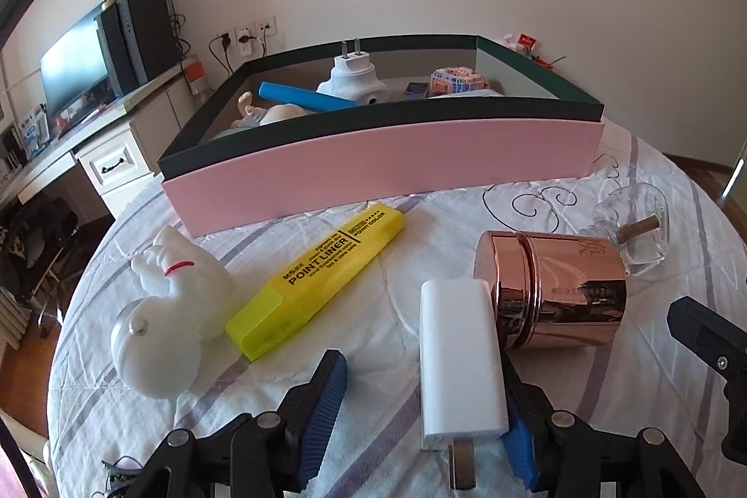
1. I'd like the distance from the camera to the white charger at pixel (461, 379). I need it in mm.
83 mm.
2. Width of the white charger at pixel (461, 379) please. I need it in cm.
2.3 cm.
